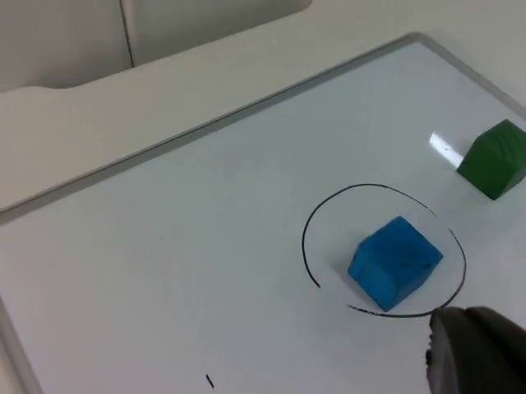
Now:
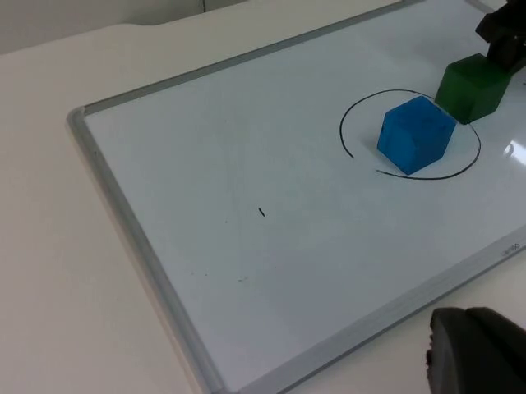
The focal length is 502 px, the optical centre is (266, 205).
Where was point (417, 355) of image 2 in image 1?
out of view
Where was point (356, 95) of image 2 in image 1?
[319, 192]
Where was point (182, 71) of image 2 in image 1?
[108, 158]
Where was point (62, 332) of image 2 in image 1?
out of view
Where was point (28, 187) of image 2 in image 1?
out of view
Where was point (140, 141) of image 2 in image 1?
[53, 271]
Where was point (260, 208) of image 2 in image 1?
[207, 376]
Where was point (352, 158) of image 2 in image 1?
[319, 287]
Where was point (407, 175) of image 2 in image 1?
[384, 311]
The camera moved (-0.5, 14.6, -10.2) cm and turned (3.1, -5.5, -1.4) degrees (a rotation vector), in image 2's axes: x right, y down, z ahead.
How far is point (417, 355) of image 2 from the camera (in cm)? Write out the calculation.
Match in image 1: out of view, so can't triangulate
Depth by eye: about 39.3 cm
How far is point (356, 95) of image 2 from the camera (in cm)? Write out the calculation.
Match in image 1: (319, 192)
Lens distortion: small
Without the rotation = (319, 192) rotated by (-3.1, 5.5, 1.4) degrees = (368, 221)
Parallax in y = 221 - 95 = 126 px
Pixels from centre = 221 - 205 = 16 px
Depth = (focal length * move down - pixels from centre * move ahead) / parallax = (502 * 14.6 - 16 * (-10.2)) / 126 = (7329.2 - (-163.2)) / 126 = 7492.4 / 126 = 59.5 cm
